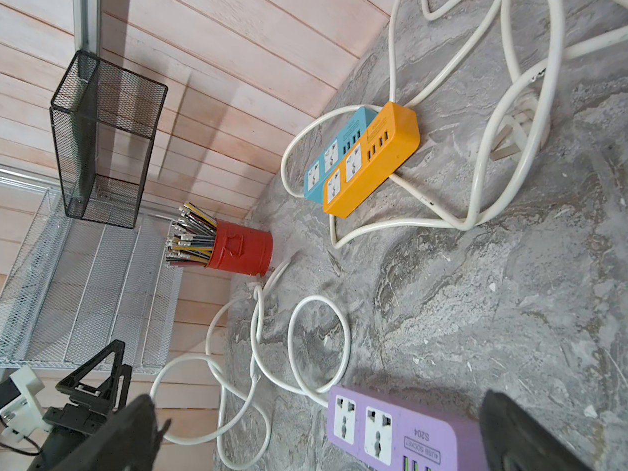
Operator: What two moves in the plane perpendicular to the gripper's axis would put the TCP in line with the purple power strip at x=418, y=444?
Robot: It's 68 mm right and 157 mm down in the gripper's frame.
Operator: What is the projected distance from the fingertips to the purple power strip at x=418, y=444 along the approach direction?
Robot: The purple power strip at x=418, y=444: 90 mm.
